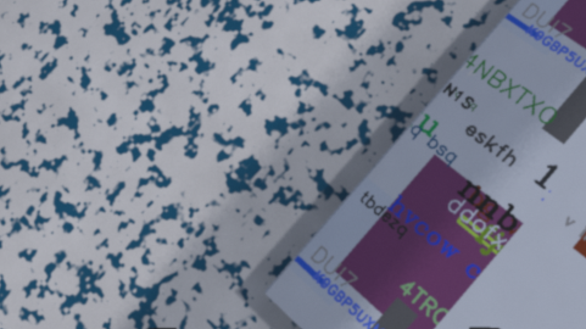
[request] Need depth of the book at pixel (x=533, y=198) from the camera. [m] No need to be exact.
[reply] Approx. 0.24 metres
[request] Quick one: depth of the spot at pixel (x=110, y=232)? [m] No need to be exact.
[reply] Approx. 0.29 metres
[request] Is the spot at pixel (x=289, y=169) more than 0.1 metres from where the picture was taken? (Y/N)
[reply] Y
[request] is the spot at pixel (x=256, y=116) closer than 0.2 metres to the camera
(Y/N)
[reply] N
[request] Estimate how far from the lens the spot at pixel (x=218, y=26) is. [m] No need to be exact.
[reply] Approx. 0.31 metres
